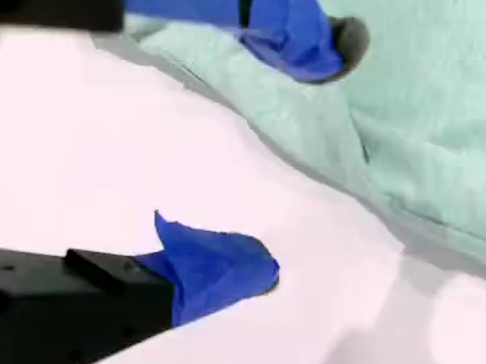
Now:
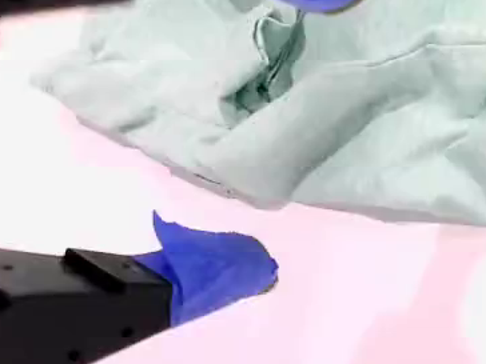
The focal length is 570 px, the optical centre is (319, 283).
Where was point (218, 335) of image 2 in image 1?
[273, 300]
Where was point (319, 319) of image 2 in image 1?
[398, 287]
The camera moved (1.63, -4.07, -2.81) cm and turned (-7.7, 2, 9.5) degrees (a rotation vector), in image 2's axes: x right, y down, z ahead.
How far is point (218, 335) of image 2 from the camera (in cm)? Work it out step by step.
Match in image 1: (273, 300)
Lens distortion: too large to triangulate
Depth ≈ 23.2 cm
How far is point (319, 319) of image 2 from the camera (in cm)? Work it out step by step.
Match in image 1: (398, 287)
Lens distortion: small
Without the rotation = (398, 287) rotated by (7.7, -2, -9.5) degrees = (372, 199)
Shift in y = 199 - 319 = -120 px
Pixels from centre = 199 - 283 = -84 px
Depth = (focal length * move down - pixels from centre * move ahead) / shift = (570 * (-4.07) - (-84) * (-2.81)) / (-120) = (-2319.9 - 236.04) / (-120) = -2555.94 / (-120) = 21.3 cm
